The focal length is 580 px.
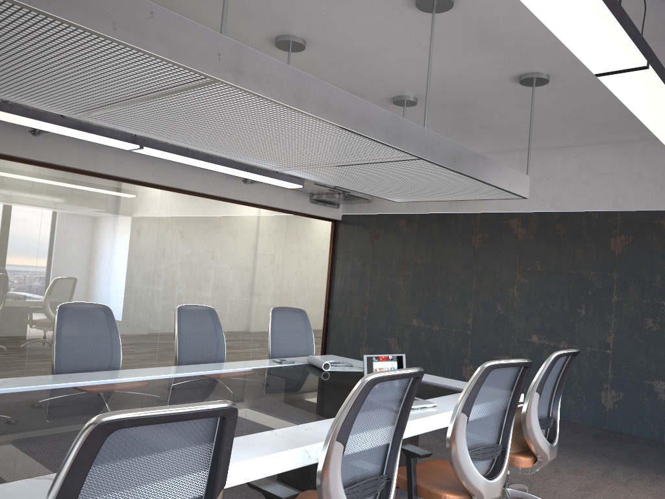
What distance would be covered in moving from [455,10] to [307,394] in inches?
107

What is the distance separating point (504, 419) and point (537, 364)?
4.46 metres

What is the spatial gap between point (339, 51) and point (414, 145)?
5.21 ft

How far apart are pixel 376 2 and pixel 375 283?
5608 mm

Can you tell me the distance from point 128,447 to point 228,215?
672 centimetres

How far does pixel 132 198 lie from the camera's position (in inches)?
272

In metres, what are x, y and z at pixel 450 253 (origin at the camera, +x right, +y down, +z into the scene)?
(1.68, 0.05, 8.19)

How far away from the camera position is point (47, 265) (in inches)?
244

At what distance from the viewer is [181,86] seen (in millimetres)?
2639

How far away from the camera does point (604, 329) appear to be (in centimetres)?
676

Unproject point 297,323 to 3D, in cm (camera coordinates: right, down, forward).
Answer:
(-33, 71, 551)

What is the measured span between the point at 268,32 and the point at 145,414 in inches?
150

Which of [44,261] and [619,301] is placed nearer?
[44,261]

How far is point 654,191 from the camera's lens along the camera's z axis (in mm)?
6536

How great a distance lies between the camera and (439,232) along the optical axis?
8330 mm

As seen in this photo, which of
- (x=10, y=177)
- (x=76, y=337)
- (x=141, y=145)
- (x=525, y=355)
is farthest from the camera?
(x=525, y=355)

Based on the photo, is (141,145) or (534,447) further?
(141,145)

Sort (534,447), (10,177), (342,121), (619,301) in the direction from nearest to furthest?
(342,121), (534,447), (10,177), (619,301)

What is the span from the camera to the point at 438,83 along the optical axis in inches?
210

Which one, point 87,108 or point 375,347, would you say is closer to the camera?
point 87,108

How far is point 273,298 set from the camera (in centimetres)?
866

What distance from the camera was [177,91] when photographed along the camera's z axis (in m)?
2.68

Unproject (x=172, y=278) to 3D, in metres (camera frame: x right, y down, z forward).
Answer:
(-2.04, 0.37, 7.35)
